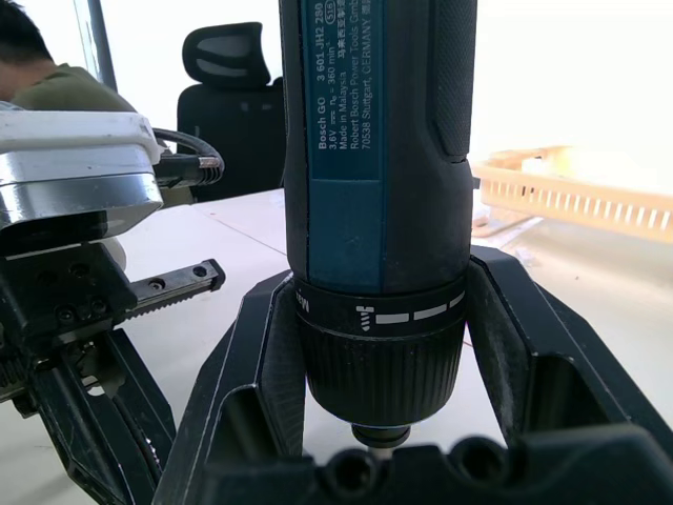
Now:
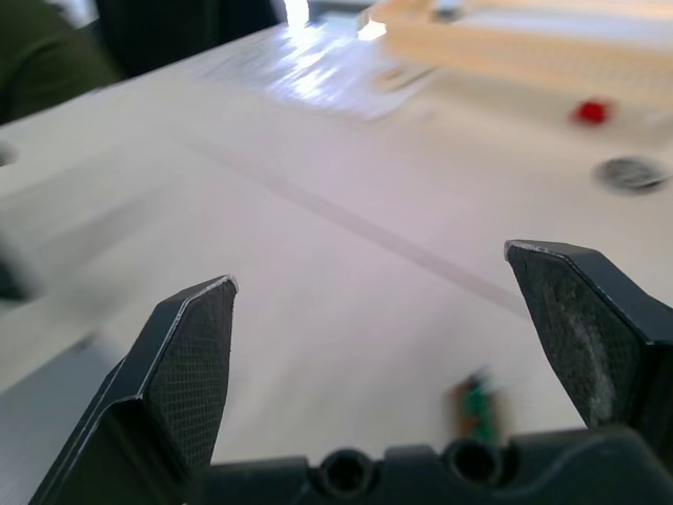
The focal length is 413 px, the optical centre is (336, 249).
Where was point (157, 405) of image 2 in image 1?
on the gripper
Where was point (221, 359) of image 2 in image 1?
on the gripper
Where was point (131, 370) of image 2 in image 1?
on the gripper
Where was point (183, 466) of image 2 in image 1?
on the gripper
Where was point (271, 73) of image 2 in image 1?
hidden
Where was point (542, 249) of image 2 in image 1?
on the gripper
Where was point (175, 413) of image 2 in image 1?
on the gripper
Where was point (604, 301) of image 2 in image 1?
on the gripper
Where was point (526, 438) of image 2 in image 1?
on the gripper
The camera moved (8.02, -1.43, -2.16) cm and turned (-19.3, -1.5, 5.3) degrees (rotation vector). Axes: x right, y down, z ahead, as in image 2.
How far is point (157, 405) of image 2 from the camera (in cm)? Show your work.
Same point in image 1: it moves with the camera, so can't triangulate
Estimated depth ≈ 6.1 cm
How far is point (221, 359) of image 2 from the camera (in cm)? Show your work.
Same point in image 1: it moves with the camera, so can't triangulate
Estimated depth ≈ 8.9 cm
